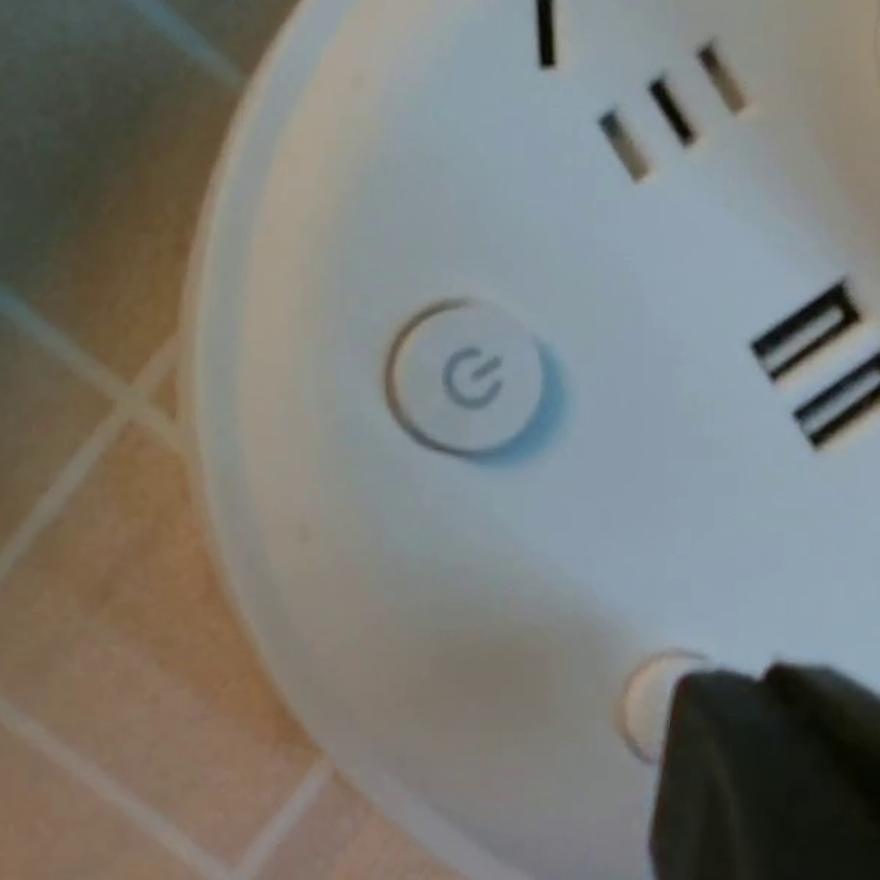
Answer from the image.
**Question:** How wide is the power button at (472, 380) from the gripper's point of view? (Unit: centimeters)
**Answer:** 1.6 cm

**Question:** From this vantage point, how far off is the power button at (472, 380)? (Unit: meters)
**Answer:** 0.132 m

